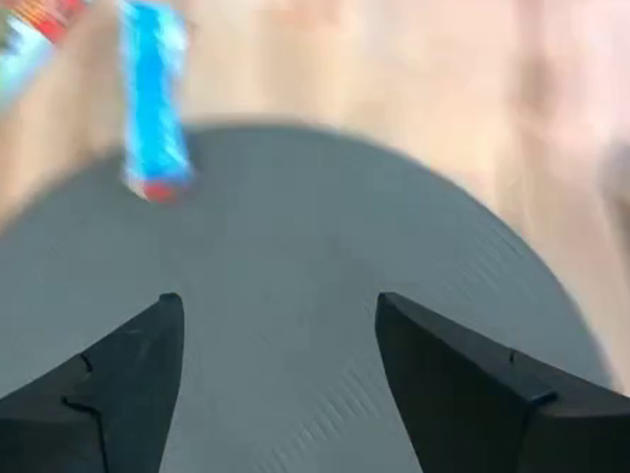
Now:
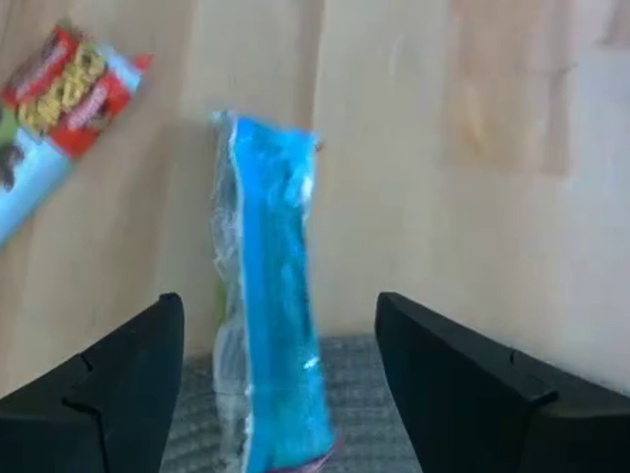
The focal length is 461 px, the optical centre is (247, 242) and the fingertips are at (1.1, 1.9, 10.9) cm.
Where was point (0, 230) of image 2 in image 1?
[16, 84]
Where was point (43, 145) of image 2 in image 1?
[33, 30]
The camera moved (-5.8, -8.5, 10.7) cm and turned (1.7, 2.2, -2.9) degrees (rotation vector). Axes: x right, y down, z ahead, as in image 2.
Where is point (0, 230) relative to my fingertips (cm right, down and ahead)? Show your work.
Same point in image 1: (16, 84)
Lens distortion: small
With the camera's turn undone = (16, 84) rotated by (-1.7, -2.2, 2.9) degrees = (4, 84)
Disparity in y = 84 - 230 = -146 px
Pixels from centre = 84 - 242 = -158 px
Depth = (focal length × move down - pixels from centre × move ahead) / disparity = (461 × (-8.5) - (-158) × 10.7) / (-146) = (-3918.5 - (-1690.6)) / (-146) = -2227.9 / (-146) = 15.3 cm
Right of the camera = (x - centre x) × depth / focal length = (0 - 247) × 15.3 / 461 = -8.2 cm
Down from the camera = (y - centre y) × depth / focal length = (230 - 242) × 15.3 / 461 = -0.4 cm
Offset = (right, down, depth) - fingertips = (-8.2, -0.4, 15.3) - (1.1, 1.9, 10.9) = (-9.3, -2.3, 4.4) cm
Is that point where the fingertips would close? no
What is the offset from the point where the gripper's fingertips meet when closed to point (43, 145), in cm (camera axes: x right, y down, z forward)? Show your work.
Same point in image 1: (33, 30)
Lens distortion: small
With the camera's turn undone = (33, 30) rotated by (-1.7, -2.2, 2.9) degrees = (25, 32)
Disparity in y = 32 - 145 = -113 px
Pixels from centre = 32 - 242 = -210 px
Depth = (focal length × move down - pixels from centre × move ahead) / disparity = (461 × (-8.5) - (-210) × 10.7) / (-113) = (-3918.5 - (-2247)) / (-113) = -1671.5 / (-113) = 14.8 cm
Right of the camera = (x - centre x) × depth / focal length = (43 - 247) × 14.8 / 461 = -6.5 cm
Down from the camera = (y - centre y) × depth / focal length = (145 - 242) × 14.8 / 461 = -3.1 cm
Offset = (right, down, depth) - fingertips = (-6.5, -3.1, 14.8) - (1.1, 1.9, 10.9) = (-7.6, -5.0, 3.9) cm
Is that point where the fingertips would close? no
